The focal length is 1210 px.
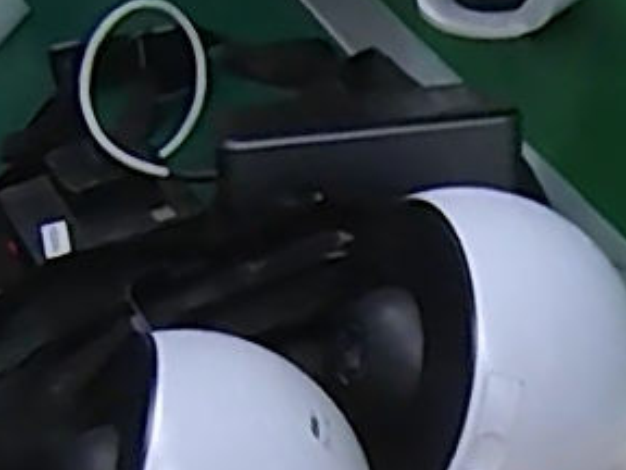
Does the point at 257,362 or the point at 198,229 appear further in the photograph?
the point at 198,229

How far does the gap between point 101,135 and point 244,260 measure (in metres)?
0.09

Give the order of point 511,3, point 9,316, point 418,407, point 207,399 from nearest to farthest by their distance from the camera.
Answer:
point 207,399
point 418,407
point 9,316
point 511,3

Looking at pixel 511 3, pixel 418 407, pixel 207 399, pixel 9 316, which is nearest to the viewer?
pixel 207 399

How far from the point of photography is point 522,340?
0.34 metres

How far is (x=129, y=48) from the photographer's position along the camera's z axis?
65.5 cm

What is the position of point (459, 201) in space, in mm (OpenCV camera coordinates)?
(44, -10, 369)

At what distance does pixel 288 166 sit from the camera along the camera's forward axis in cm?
50.7

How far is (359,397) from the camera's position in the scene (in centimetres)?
36.5

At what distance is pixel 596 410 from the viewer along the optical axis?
0.35m

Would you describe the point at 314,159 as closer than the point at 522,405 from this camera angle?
No

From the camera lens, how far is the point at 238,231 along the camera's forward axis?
1.631 feet

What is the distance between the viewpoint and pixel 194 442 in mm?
313

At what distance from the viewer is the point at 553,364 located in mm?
339

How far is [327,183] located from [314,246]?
3.1 centimetres

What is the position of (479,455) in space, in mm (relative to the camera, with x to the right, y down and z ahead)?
(45, 60, 332)

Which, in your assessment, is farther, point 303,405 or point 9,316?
point 9,316

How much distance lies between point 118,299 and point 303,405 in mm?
184

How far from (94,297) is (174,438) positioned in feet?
0.61

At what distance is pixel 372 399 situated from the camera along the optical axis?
1.185ft

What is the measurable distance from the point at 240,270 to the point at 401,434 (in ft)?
0.52

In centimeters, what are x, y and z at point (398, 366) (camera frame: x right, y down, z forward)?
(2.5, 3.9, 35.7)
